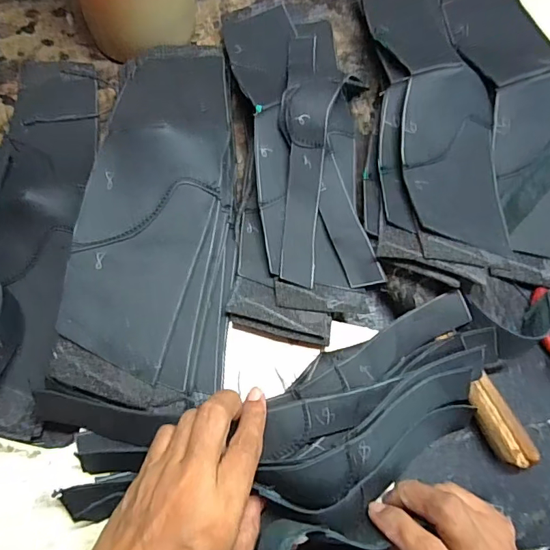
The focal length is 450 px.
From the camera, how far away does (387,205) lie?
36.7 cm

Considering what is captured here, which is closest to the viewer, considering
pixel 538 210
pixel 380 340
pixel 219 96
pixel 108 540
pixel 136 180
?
pixel 108 540

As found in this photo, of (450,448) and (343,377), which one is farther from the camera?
(450,448)

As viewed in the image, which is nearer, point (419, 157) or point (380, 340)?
point (380, 340)

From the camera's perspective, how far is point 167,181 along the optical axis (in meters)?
0.30

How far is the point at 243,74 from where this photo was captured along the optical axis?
1.306ft

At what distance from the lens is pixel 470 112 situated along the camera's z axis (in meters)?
0.41

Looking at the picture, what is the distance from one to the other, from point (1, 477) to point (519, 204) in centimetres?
45.9

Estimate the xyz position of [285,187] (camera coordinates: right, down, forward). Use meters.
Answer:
(0.006, -0.071, 0.362)

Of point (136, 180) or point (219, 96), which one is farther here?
point (219, 96)

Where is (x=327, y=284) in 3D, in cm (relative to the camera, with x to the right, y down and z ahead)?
(3.8, 0.7, 35.0)

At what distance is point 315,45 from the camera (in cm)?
43.8

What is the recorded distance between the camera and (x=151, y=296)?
0.977 feet

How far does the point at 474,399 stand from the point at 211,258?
8.60 inches

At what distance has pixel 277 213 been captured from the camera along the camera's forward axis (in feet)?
1.18

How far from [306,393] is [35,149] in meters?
0.30

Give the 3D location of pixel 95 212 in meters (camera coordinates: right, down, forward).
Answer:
(-0.122, -0.042, 0.294)

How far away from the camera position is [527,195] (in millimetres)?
411

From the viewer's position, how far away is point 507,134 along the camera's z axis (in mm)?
416

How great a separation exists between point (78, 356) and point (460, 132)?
0.35m

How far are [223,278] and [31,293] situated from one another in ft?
0.49

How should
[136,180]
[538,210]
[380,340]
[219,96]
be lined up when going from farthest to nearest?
[538,210]
[219,96]
[380,340]
[136,180]

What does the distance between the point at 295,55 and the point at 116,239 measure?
0.25 meters
